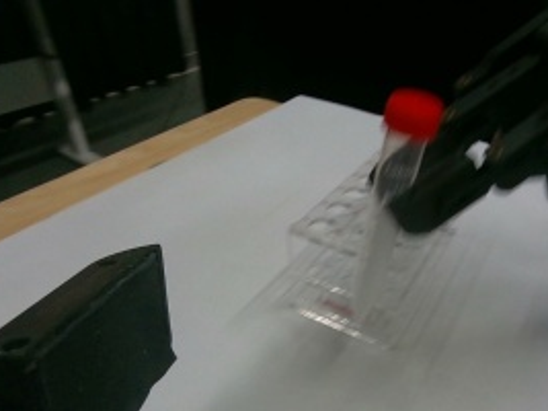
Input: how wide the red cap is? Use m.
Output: The red cap: about 0.021 m.
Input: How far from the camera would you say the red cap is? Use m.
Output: About 0.166 m from the camera.
